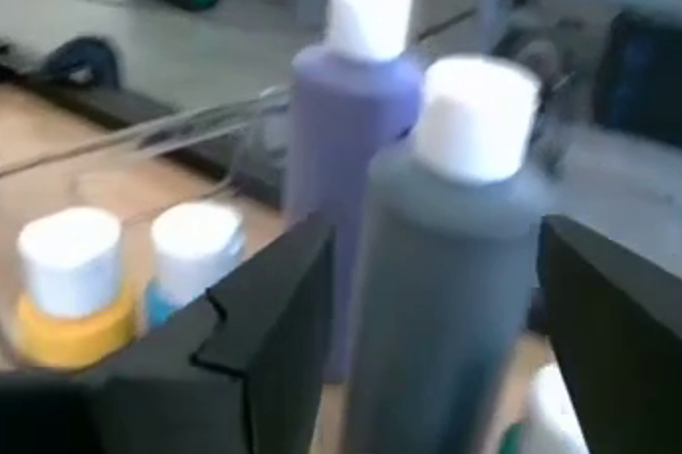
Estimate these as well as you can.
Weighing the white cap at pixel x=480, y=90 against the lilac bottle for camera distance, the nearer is the white cap.
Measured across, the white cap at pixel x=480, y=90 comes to 2.6 cm.
